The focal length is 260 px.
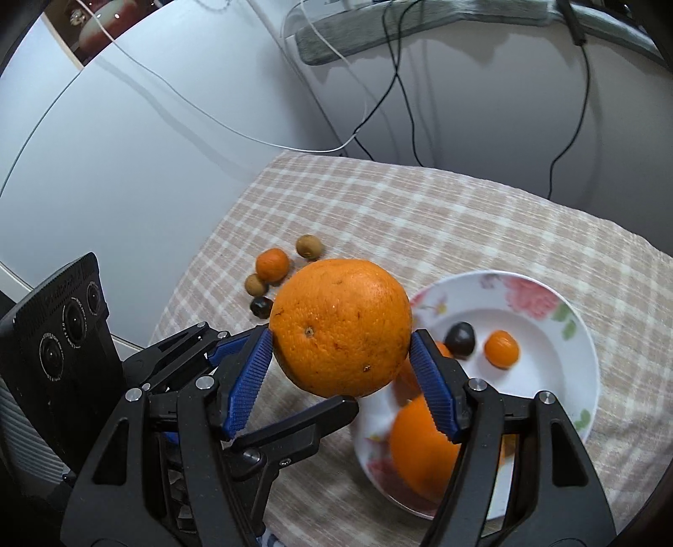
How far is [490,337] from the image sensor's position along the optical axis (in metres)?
0.156

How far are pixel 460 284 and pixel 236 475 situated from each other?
177 mm

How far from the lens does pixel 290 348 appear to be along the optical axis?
4.32 inches

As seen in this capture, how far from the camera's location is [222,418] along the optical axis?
60 millimetres

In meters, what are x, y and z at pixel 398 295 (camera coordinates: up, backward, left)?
(-0.013, -0.115, -0.027)

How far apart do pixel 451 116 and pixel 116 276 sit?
0.607 m

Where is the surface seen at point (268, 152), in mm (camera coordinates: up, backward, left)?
(222, -459, 135)

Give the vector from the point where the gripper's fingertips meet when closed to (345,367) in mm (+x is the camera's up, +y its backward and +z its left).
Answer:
(-5, 28, -2)

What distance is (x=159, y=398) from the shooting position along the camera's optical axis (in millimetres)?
65

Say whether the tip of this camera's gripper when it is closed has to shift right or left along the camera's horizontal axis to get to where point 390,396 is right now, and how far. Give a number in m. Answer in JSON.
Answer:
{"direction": "right", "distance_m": 0.036}

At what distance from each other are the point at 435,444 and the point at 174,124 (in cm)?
48.7

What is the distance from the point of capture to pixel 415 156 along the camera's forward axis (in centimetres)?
47.4

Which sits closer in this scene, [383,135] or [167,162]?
[167,162]

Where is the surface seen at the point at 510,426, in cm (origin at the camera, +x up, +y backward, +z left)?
(-5.1, -5.8, -5.5)

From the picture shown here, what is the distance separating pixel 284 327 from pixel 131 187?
37.6cm

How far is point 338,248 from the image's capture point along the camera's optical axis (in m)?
0.282

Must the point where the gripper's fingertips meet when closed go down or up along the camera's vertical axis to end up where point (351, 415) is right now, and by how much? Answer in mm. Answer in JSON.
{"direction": "down", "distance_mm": 28}

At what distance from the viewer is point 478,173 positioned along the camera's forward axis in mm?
403

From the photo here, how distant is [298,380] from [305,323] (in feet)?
0.092

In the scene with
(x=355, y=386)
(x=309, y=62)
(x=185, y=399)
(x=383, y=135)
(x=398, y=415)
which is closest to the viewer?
(x=185, y=399)

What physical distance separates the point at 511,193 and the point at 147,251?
519mm

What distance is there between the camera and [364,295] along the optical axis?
0.354 ft

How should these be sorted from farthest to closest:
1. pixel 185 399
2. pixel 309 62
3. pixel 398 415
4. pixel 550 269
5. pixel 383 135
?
pixel 383 135, pixel 309 62, pixel 550 269, pixel 398 415, pixel 185 399

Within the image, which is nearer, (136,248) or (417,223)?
(417,223)

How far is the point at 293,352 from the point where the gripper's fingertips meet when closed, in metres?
0.030

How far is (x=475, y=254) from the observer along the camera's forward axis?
0.690ft

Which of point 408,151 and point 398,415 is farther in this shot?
point 408,151
